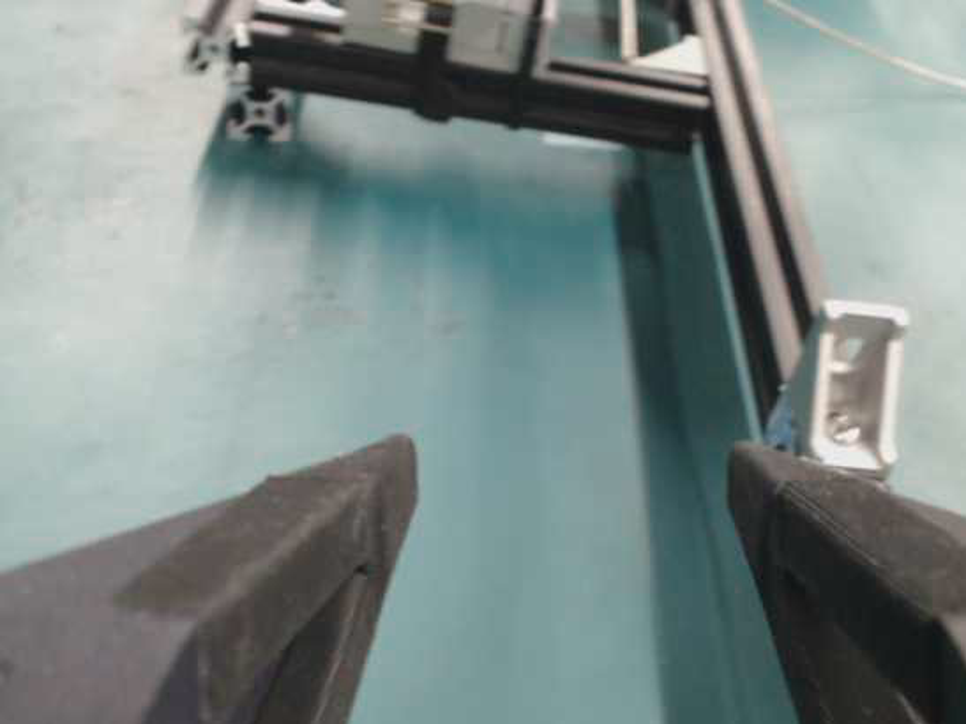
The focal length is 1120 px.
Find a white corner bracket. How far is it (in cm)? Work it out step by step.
Location: (848, 391)
Endpoints: (796, 367), (898, 396)
Size in pixels = √((898 − 796)² + (396 − 367)²) = 106 px
Physical size ≈ 2.3 cm
Distance = focal length × physical size ÷ size in pixels = 1120 × 2.3 ÷ 106 = 24.3 cm
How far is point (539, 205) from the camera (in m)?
0.373
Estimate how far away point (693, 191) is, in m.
0.394
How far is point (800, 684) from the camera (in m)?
0.133
